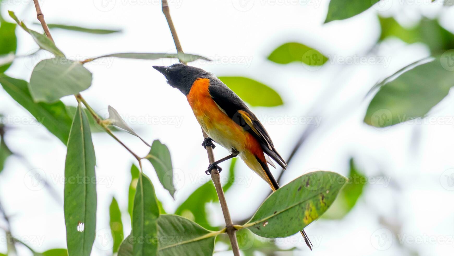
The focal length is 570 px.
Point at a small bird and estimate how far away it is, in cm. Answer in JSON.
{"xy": [226, 122], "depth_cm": 35.7}
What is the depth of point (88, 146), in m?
0.241
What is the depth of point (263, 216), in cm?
24.5
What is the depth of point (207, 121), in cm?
35.5
